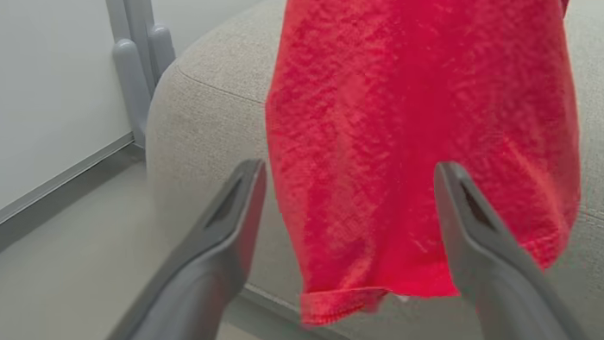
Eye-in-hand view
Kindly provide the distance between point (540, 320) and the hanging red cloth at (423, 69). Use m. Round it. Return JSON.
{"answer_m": 0.14}
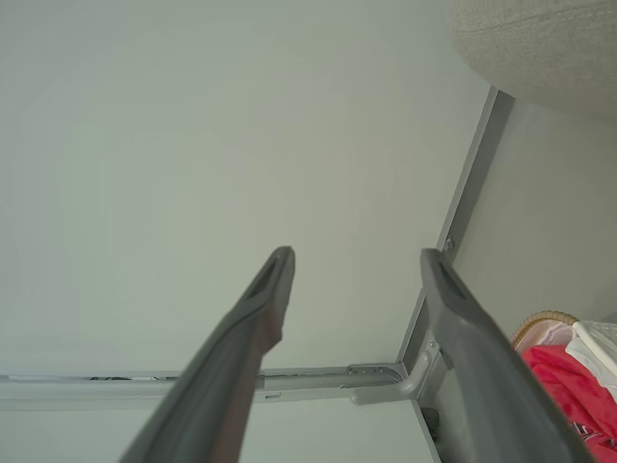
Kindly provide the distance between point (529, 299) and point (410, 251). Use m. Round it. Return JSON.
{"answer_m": 0.28}
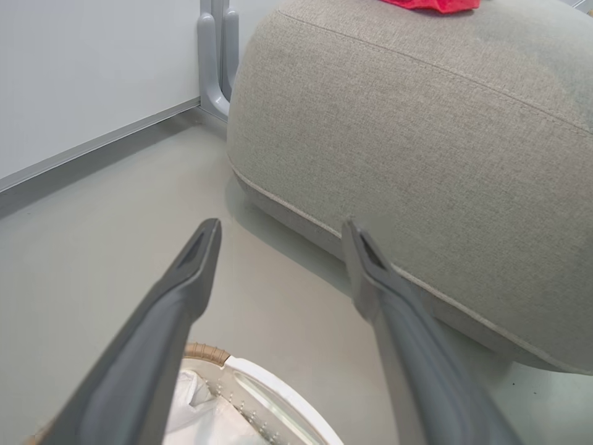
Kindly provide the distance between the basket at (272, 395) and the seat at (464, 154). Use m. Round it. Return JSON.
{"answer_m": 0.25}
